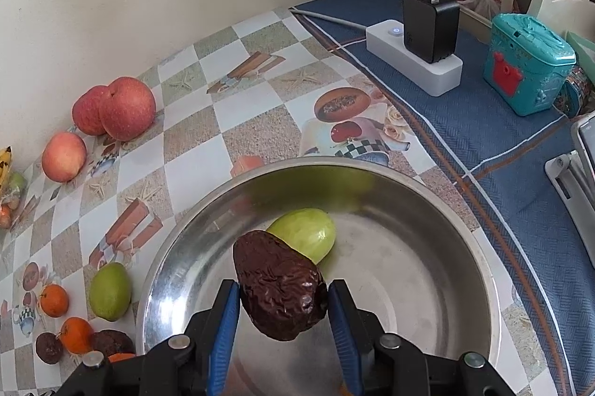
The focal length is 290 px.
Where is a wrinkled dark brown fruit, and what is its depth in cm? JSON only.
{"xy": [280, 286], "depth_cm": 10.7}
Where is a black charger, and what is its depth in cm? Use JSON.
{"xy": [430, 25], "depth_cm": 18.1}
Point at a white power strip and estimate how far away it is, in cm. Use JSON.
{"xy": [414, 62], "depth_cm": 22.8}
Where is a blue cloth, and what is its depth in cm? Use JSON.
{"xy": [494, 135], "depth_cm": 19.6}
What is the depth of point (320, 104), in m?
0.24
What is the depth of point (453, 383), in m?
0.06
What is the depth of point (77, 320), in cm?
20.1
